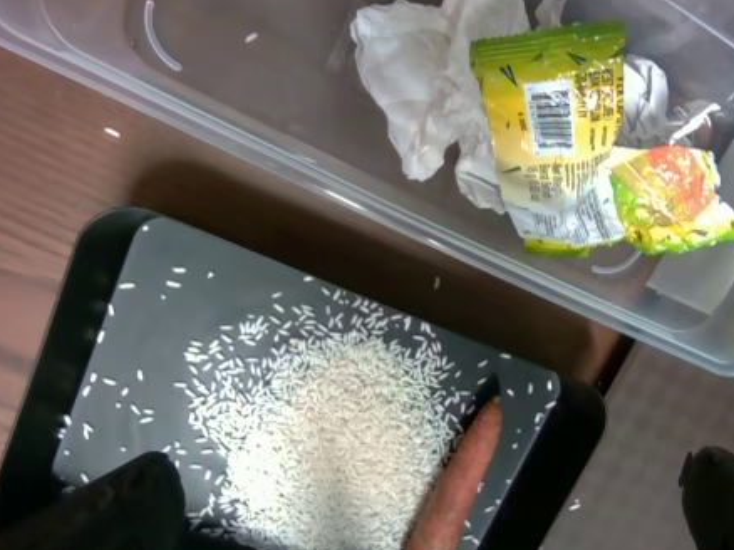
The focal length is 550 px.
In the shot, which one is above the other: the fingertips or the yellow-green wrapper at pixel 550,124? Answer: The yellow-green wrapper at pixel 550,124
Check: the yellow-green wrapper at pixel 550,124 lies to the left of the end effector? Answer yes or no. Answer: No
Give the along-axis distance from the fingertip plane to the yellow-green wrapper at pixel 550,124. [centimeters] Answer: ~15.3 centimeters
